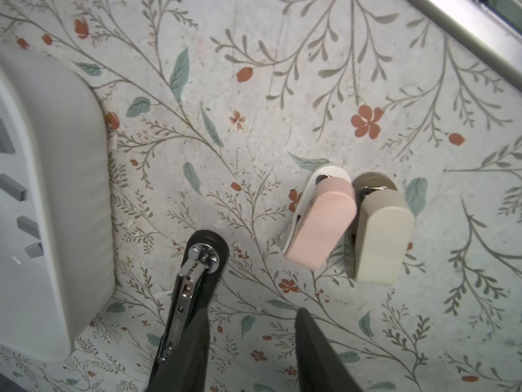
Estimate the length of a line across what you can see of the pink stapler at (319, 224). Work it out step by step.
Real span ≈ 6.2 cm
Endpoints: (301, 265), (344, 170)
Span in the image = √((344 - 301)² + (265 - 170)²) = 104 px
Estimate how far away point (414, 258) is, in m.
0.157
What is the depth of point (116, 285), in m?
0.242
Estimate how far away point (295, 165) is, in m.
0.153
